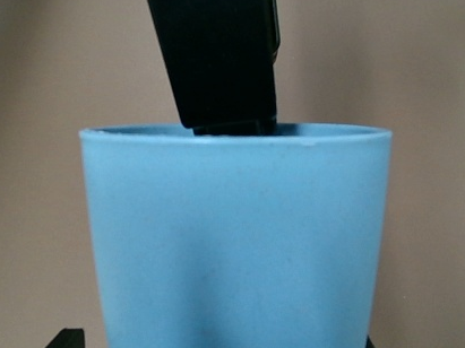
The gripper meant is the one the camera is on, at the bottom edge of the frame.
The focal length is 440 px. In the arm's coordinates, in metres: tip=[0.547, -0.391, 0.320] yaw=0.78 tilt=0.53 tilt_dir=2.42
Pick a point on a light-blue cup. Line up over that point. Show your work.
Light-blue cup: at (235, 242)
Where the gripper would land: (215, 338)
Error right in the image ~ 0.013 m
Error up in the image ~ 0.014 m
Image right, in the arm's axes = (cos(yaw), sin(yaw)) = (cos(0.78), sin(0.78)) = (0.711, 0.703)
Image up, in the arm's axes = (-sin(yaw), cos(yaw)) = (-0.703, 0.711)
Move = error right * image right + error up * image up = 0.013 * (0.711, 0.703) + 0.014 * (-0.703, 0.711) = (-0.001, 0.019) m
Goal = tip + move = (0.547, -0.391) + (-0.001, 0.019) = (0.546, -0.372) m
Distance to move = sqrt((-0.001)**2 + 0.019**2) = 0.019 m
Lined up already (within 0.02 m)? 0.019 < 0.02, so yes
